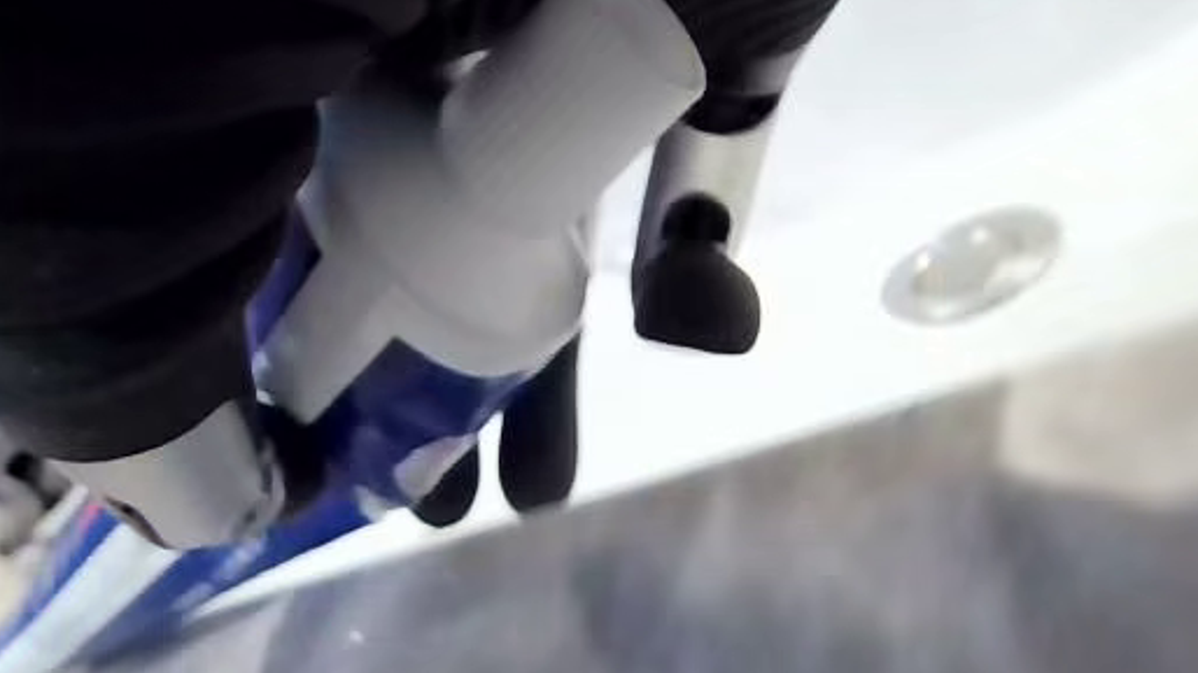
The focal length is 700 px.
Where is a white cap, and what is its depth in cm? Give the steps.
Pixel: (597, 71)
Edges: (470, 200), (664, 2)
Span in pixels = sqrt((664 - 470)^2 + (200 - 2)^2) = 277 px
Physical span ≈ 3.0 cm
Depth = focal length * physical span / span in pixels = 700 * 3.0 / 277 = 7.6 cm
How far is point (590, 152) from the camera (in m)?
0.078
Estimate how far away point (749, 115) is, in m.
0.114
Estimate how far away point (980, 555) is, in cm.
12.1
